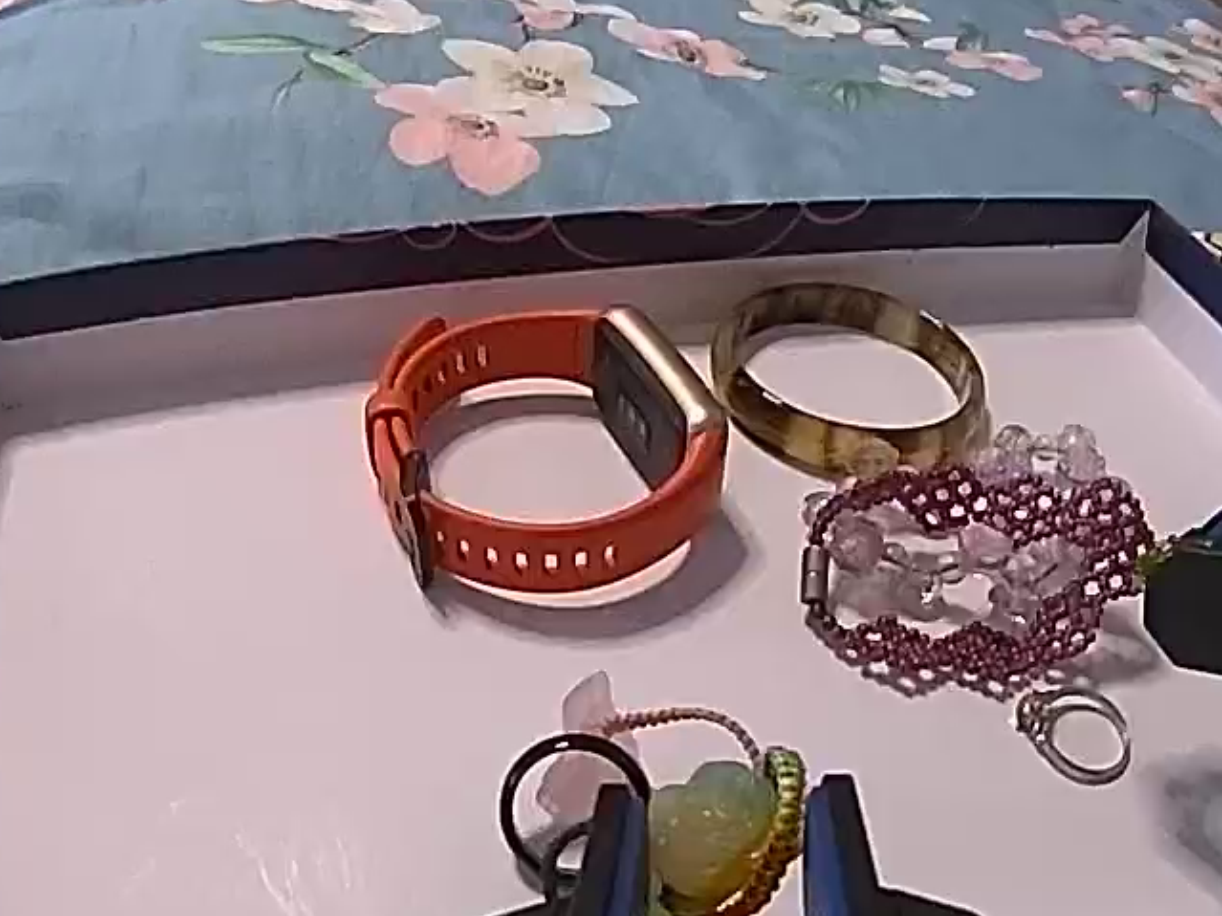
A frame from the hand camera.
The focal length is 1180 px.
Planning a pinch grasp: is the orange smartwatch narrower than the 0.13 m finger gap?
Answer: yep
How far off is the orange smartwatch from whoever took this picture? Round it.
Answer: about 0.22 m
